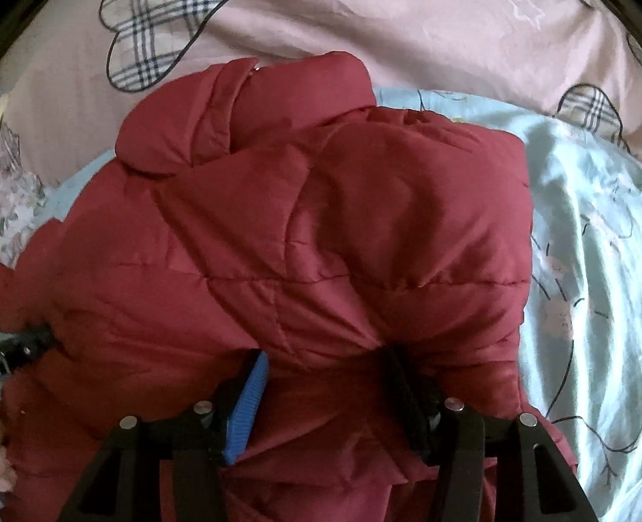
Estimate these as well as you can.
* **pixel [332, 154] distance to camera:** 10.9 cm
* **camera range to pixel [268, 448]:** 7.8 cm
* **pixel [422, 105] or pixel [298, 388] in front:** pixel [298, 388]
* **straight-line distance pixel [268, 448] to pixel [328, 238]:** 8.2 cm
